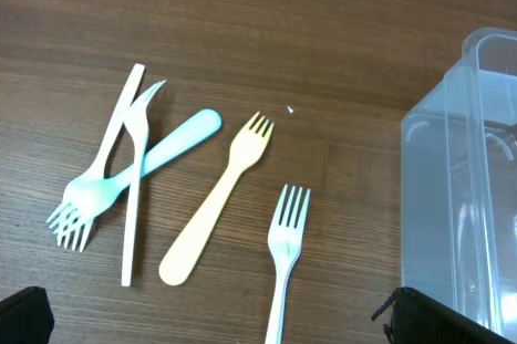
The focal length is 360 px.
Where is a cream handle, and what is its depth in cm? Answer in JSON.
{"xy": [179, 260], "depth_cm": 26.6}
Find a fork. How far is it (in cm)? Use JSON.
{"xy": [250, 139], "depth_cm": 30.0}
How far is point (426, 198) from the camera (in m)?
0.265
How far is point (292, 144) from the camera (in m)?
0.309
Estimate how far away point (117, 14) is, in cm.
33.8
